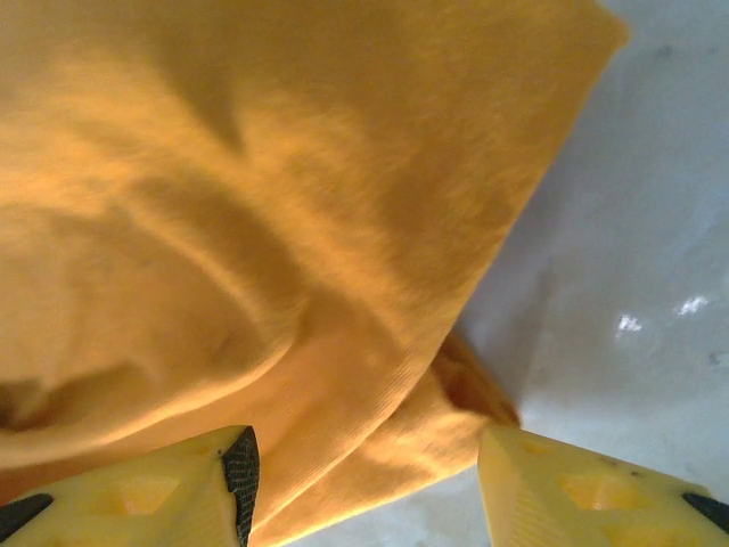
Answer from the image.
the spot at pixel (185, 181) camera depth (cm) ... 8.6
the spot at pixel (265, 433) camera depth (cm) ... 11.3
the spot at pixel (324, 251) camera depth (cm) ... 8.5
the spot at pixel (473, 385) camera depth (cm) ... 9.8
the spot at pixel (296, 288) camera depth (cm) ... 9.3
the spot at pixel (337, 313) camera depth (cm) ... 9.3
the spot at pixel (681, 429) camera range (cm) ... 9.5
